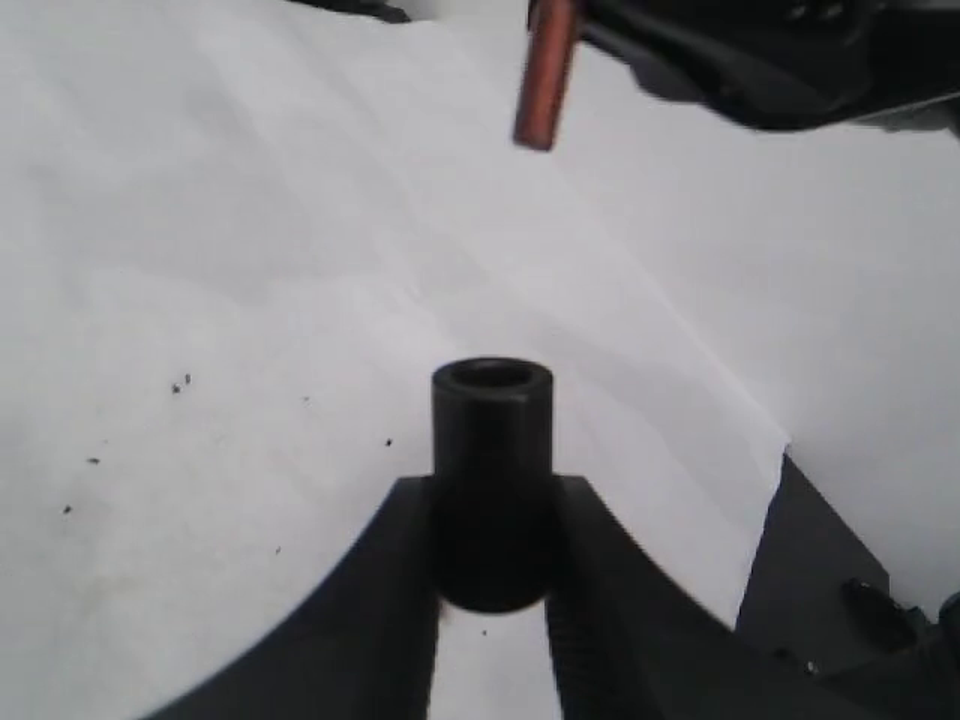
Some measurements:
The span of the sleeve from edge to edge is 0.018 meters.
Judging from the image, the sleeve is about 0.038 meters long.
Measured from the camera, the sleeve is 0.103 meters away.
